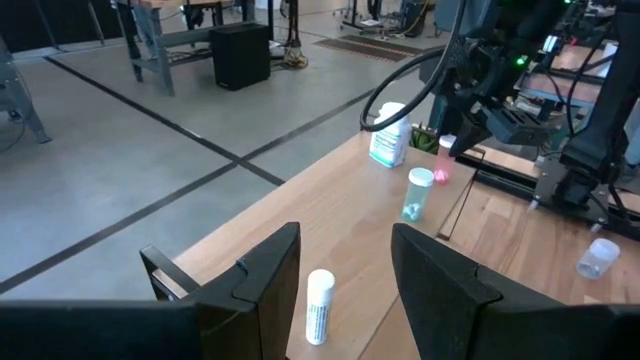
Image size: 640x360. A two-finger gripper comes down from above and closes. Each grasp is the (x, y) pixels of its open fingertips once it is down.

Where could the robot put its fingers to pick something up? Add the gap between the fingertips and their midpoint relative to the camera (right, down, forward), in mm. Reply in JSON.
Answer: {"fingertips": [[395, 190], [436, 201]], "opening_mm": 47, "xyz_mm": [107, 15, 369]}

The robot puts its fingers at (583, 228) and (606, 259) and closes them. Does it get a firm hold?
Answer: No

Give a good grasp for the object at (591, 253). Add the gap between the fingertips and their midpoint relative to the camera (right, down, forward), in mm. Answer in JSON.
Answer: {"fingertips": [[578, 248], [617, 270]], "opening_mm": 54, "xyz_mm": [429, 119, 499]}

